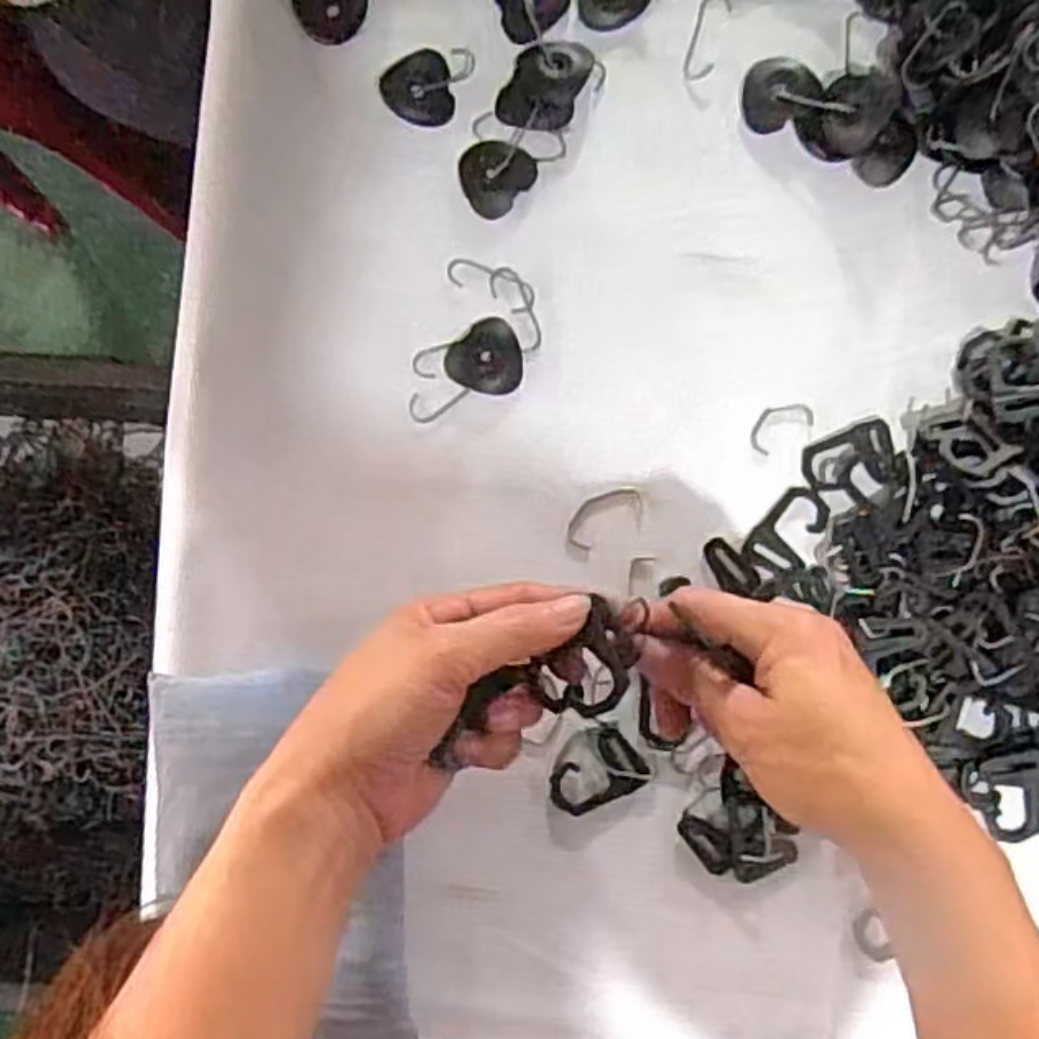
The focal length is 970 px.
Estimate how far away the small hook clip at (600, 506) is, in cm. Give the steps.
Edges: (566, 535), (643, 501)
True span ≈ 3.9 cm
Span in the image = √((643 - 566)² + (535 - 501)²) = 84 px
Distance = focal length · true span / span in the image = 970 · 3.9 / 84 = 45.0 cm
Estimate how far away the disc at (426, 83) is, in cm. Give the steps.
Edges: (379, 77), (468, 76)
True span ≈ 4.2 cm
Span in the image = √((468 - 379)² + (77 - 76)²) = 89 px
Distance = focal length · true span / span in the image = 970 · 4.2 / 89 = 45.8 cm
